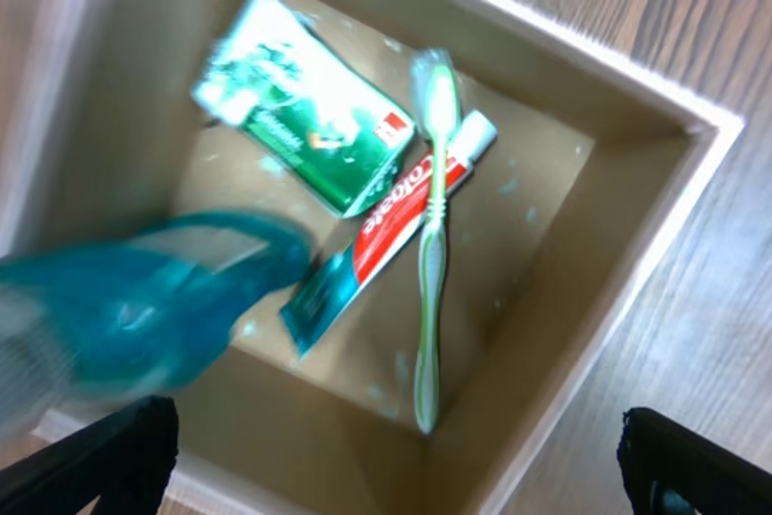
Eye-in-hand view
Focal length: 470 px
The container at column 303, row 444 sits on which side of the fingers, left or right?
left

Would you say the green toothbrush at column 433, row 92 is less than 400 mm from the gripper's fingertips?
yes

How much further along its pointing direction must the tool tip go to reach the level of the bottle at column 33, row 322? Roughly is fine.
15 mm

Side of the toothpaste tube at column 342, row 278 with respect to the end effector: left or right?
left

how far in front of the tool tip is the container at column 303, row 444, along the approach
Roughly is fine.
78 mm

how far forward along the tool axis is the toothpaste tube at column 342, row 278 relative to the finger tips
Roughly is fine.
128 mm

